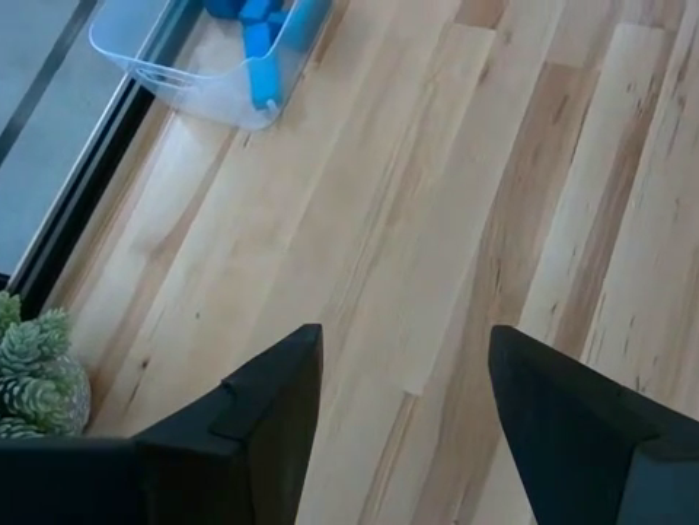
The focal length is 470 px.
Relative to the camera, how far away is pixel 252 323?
357 mm

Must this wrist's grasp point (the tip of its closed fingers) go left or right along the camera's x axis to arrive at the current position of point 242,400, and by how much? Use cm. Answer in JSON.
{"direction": "left", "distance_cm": 3.1}

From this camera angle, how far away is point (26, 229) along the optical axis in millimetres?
1638

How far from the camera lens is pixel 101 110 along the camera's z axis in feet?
5.646

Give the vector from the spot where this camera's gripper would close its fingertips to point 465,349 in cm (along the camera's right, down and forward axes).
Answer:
(6.4, 3.9, 21.0)

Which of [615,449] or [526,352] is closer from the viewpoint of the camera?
[615,449]

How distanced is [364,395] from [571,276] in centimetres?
16.5

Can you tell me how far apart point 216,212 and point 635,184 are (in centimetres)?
31.9

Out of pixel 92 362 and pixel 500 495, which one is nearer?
pixel 500 495

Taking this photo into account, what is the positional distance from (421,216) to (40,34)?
2.182 m

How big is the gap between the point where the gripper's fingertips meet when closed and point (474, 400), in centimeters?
22.3

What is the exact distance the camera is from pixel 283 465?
7.2cm

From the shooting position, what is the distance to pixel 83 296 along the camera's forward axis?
394 millimetres

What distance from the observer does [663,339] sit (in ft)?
0.964

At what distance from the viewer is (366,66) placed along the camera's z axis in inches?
15.78

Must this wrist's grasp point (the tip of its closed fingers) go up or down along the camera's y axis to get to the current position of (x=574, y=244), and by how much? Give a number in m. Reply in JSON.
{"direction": "up", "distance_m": 0.033}

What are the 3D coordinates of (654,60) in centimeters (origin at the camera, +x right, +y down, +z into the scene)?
(23.3, -15.4, 34.7)

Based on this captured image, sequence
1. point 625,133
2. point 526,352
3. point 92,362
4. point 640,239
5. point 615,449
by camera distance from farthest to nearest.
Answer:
1. point 92,362
2. point 625,133
3. point 640,239
4. point 526,352
5. point 615,449

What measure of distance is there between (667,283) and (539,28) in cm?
22.4

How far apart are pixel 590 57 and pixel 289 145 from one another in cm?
24.9

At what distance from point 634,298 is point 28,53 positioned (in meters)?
2.297

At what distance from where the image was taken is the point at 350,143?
383 millimetres

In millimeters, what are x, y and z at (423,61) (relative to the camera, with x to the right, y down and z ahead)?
(62, -166, 390)

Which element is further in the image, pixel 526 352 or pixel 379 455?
pixel 379 455

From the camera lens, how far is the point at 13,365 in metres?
0.277

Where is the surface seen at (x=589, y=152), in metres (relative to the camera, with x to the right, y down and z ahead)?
(0.176, -0.081, 0.338)

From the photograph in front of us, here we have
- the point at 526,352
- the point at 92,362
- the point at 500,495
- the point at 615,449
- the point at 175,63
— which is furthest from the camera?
the point at 175,63
